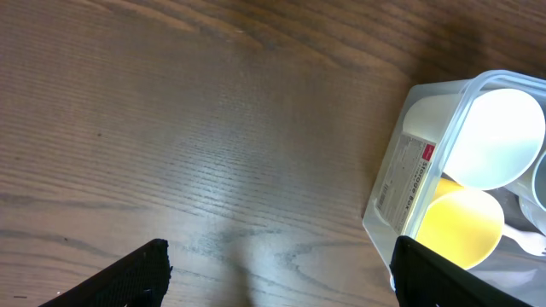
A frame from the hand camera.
<question>So is the container near (421, 176) left of the fingers, or right of them?</question>
<answer>For the container near (421, 176), it's right.</answer>
<question>How much further along its pointing direction must the tool tip go to reach the level of the container near (421, 176)?</question>
<answer>About 10.8 cm.</answer>
